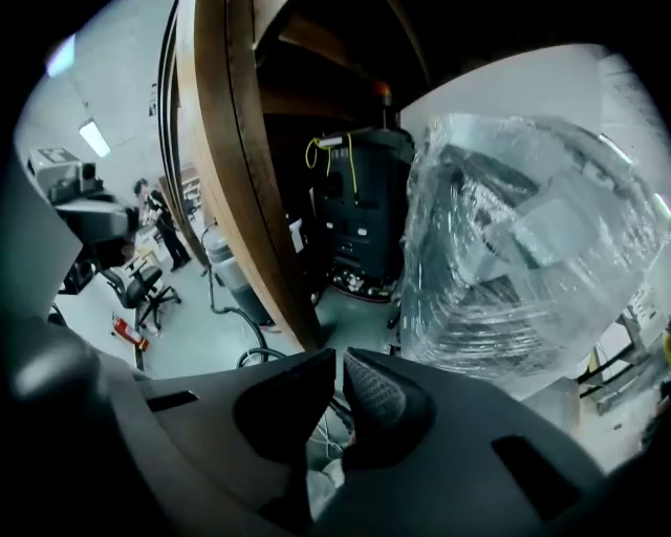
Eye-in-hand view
Which one is deeper in the image, the spot at pixel (431, 322) or the spot at pixel (332, 338)? Tell me briefly. The spot at pixel (332, 338).
Measure the straight-line distance from the spot at pixel (341, 255) to the spot at pixel (332, 338). I need it in cm. Tell me briefly. Roughly 59.5 centimeters in a straight line.
From the camera's point of view, is the spot at pixel (341, 255) or the spot at pixel (440, 335) farther away? Tell me briefly. The spot at pixel (341, 255) is further.
Work out how far the spot at pixel (240, 336) is from the spot at pixel (450, 253). I need it in cm. Tell me briefly. Around 133.2 centimeters, point to point.
Looking at this photo, what's the depth of the spot at pixel (240, 336)? I need it in cm. Tell me briefly. Estimated at 103.9 centimeters.
The spot at pixel (450, 253) is how far from the camera? I need it in cm. Tell me briefly. About 30.8 centimeters.
Depth of the spot at pixel (198, 328) from the viewer? I need it in cm. Tell me briefly. Close to 109.0 centimeters.
